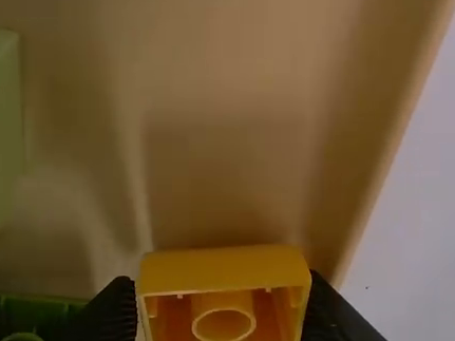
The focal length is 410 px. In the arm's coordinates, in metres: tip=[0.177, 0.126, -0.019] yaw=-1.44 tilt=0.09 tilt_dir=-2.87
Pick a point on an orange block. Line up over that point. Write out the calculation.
Orange block: pixel (226, 272)
Going straight down, the gripper lands at: (217, 296)
Gap right in the picture ≈ 0.002 m
Gap up in the picture ≈ 0.020 m
Picture right, in the arm's axes = (cos(yaw), sin(yaw)) = (cos(-1.44), sin(-1.44)) = (0.130, -0.991)
Picture up, in the arm's axes = (-sin(yaw), cos(yaw)) = (0.991, 0.130)
Move = gap right * picture right + gap up * picture up = 0.002 * (0.130, -0.991) + 0.020 * (0.991, 0.130) = (0.020, 0.001) m
Goal = tip + move = (0.177, 0.126) + (0.020, 0.001) = (0.197, 0.127) m
Length of the move = sqrt(0.020^2 + 0.001^2) = 0.02002 m
Already lined up (within 0.02 m)? 0.02002 >= 0.02, so no
